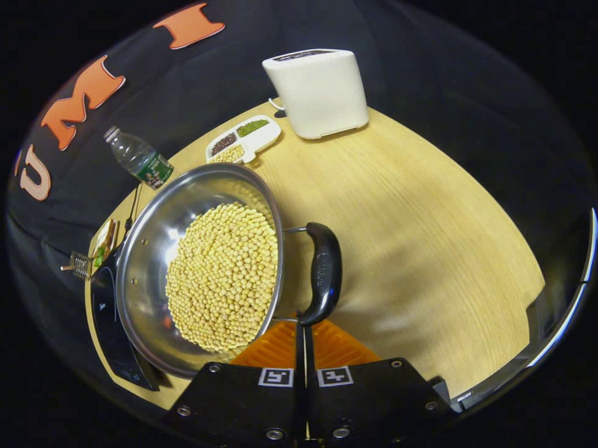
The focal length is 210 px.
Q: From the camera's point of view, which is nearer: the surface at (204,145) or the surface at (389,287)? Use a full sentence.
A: Between the surface at (204,145) and the surface at (389,287), the one that comes first in depth is the surface at (389,287).
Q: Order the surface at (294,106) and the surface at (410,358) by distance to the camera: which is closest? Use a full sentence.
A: In this photo, of the surface at (294,106) and the surface at (410,358), the one closer to the camera is the surface at (410,358).
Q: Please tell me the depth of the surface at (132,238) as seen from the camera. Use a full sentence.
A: Measured from the camera, the surface at (132,238) is 217 mm away.
